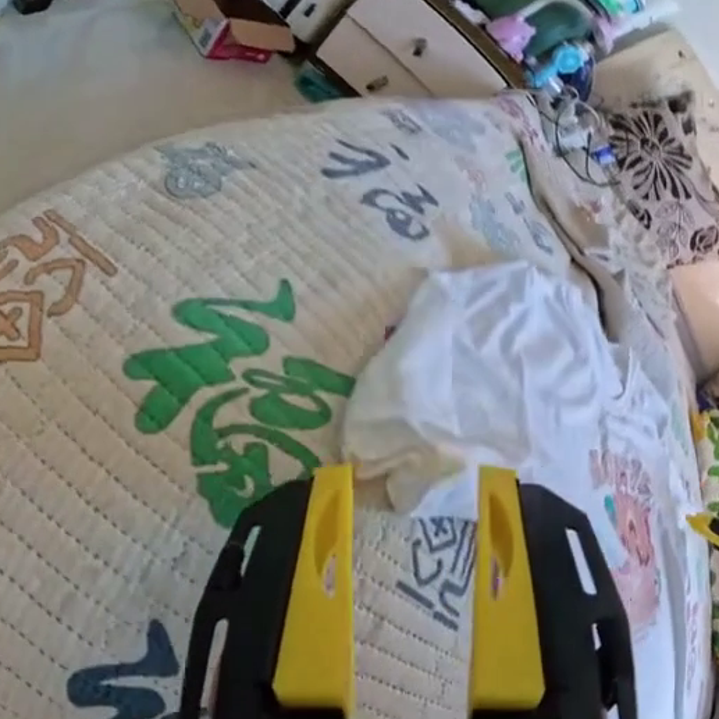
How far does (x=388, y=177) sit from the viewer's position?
1.025 ft

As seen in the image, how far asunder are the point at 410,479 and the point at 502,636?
122mm

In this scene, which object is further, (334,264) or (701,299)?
(701,299)

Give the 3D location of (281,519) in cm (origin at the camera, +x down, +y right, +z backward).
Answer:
(3.9, -2.0, -9.1)

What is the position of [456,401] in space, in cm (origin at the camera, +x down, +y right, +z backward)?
(2.5, 6.0, -23.3)

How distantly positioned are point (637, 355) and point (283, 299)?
1.798ft

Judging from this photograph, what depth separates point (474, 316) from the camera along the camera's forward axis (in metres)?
0.283

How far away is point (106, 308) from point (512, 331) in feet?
0.916

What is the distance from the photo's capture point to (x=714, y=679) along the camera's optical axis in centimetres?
51.7

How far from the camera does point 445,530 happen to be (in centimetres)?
18.8

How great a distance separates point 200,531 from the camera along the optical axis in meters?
0.132

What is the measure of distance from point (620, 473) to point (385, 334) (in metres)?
0.344

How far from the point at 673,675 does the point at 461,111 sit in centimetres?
88.9

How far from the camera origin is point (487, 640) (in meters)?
0.056

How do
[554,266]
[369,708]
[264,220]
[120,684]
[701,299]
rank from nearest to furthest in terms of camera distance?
[120,684] < [369,708] < [264,220] < [554,266] < [701,299]

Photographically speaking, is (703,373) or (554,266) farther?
(703,373)

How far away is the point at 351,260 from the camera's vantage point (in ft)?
0.796

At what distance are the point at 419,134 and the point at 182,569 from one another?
0.436 metres

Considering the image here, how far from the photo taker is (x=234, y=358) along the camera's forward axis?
0.171 m

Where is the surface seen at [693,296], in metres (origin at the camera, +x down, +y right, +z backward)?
(-0.340, 1.308, -1.214)

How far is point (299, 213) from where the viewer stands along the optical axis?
238 mm

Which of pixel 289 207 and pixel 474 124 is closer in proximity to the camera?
pixel 289 207

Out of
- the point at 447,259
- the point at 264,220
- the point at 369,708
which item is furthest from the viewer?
the point at 447,259
